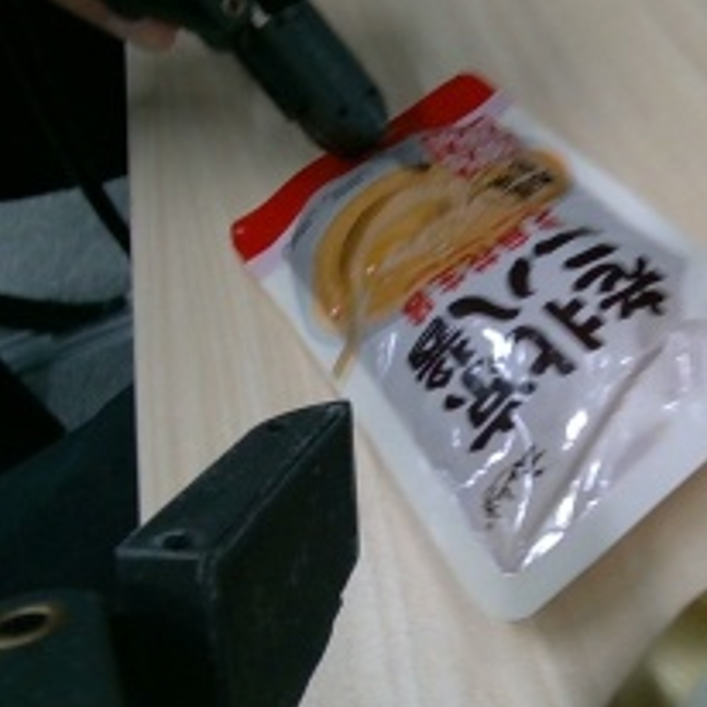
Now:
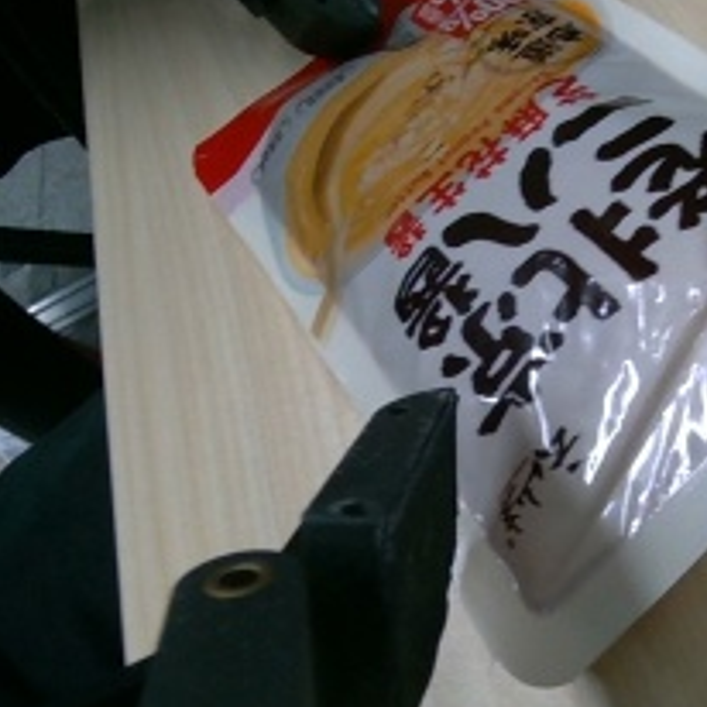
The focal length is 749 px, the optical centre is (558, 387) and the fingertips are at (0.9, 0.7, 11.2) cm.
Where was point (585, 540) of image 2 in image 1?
[542, 525]
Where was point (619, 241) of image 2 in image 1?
[576, 325]
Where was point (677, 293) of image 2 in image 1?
[615, 361]
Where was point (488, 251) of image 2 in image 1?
[482, 324]
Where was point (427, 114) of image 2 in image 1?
[438, 224]
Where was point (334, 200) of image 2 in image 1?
[357, 277]
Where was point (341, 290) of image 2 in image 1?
[360, 343]
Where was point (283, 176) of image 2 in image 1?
[312, 254]
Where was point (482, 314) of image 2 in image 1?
[476, 367]
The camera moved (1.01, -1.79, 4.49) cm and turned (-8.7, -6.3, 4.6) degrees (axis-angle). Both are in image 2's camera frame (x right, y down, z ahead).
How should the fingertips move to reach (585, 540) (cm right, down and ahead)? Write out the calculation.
Same point in image 1: (542, 525)
Lens distortion: small
Without the rotation = (542, 525) rotated by (8.7, 6.3, -4.6) degrees = (631, 408)
Shift in y = 408 − 540 = -132 px
Pixels from centre = 408 − 387 = 21 px
Depth = (focal length × move down − pixels from centre × move ahead) / shift = (749 × (-1.79) − 21 × 4.49) / (-132) = (-1340.71 − 94.29) / (-132) = -1435 / (-132) = 10.9 cm
Right of the camera = (x − centre x) × depth / focal length = (585 − 558) × 10.9 / 749 = 0.4 cm
Down from the camera = (y − centre y) × depth / focal length = (540 − 387) × 10.9 / 749 = 2.2 cm
From the fingertips = (right, down, depth) − fingertips = (0.4, 2.2, 10.9) − (0.9, 0.7, 11.2) = (-0.5, 1.5, -0.3) cm
Between the fingers? maybe
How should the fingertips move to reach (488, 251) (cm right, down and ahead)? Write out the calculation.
Same point in image 1: (482, 324)
Lens distortion: small
Without the rotation = (482, 324) rotated by (8.7, 6.3, -4.6) degrees = (554, 211)
Shift in x = 554 − 488 = 66 px
Pixels from centre = 554 − 558 = -4 px
Depth = (focal length × move right − pixels from centre × move ahead) / shift = (749 × 1.01 − (-4) × 4.49) / 66 = (756.49 − (-17.96)) / 66 = 774.45 / 66 = 11.7 cm
Right of the camera = (x − centre x) × depth / focal length = (488 − 558) × 11.7 / 749 = -1.1 cm
Down from the camera = (y − centre y) × depth / focal length = (251 − 387) × 11.7 / 749 = -2.1 cm
From the fingertips = (right, down, depth) − fingertips = (-1.1, -2.1, 11.7) − (0.9, 0.7, 11.2) = (-2.0, -2.8, 0.5) cm
Between the fingers? no
